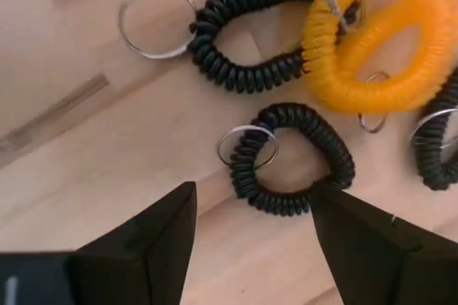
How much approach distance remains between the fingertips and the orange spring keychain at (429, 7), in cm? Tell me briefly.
Roughly 0.9 cm.
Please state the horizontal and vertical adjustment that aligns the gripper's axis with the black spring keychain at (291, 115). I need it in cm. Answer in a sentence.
Move the gripper 1.4 cm right and 2.8 cm up.
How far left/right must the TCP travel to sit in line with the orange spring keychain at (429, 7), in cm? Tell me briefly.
5.6 cm right, more or less.
